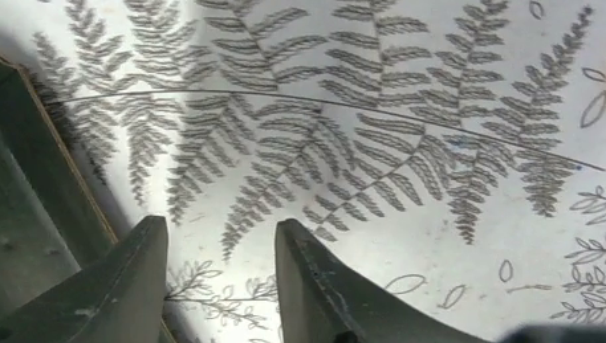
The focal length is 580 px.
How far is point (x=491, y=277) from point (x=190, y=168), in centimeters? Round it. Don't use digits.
nine centimetres

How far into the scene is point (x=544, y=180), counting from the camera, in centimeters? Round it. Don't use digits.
fourteen centimetres

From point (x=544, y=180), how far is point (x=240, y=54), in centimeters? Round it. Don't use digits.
eight centimetres

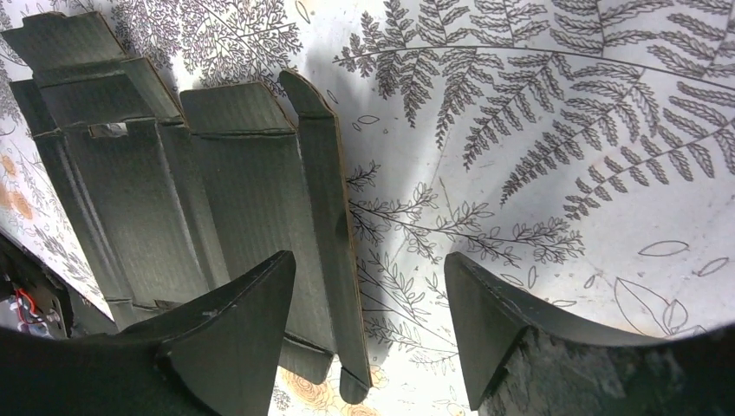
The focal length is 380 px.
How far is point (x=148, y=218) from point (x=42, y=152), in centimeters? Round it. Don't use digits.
eight centimetres

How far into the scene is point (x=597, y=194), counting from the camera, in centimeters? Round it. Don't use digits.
twelve centimetres

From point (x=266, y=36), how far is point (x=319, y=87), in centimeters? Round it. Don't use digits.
three centimetres

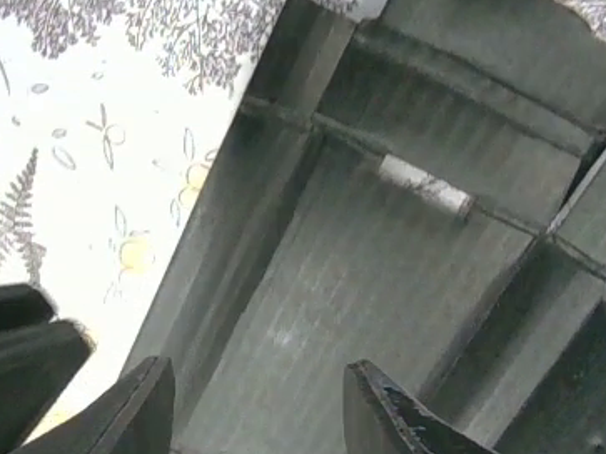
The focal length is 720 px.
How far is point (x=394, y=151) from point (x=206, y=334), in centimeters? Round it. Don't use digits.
nine centimetres

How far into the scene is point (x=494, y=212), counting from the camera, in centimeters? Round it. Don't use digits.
twenty-two centimetres

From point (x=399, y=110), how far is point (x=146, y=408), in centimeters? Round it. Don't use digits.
fourteen centimetres

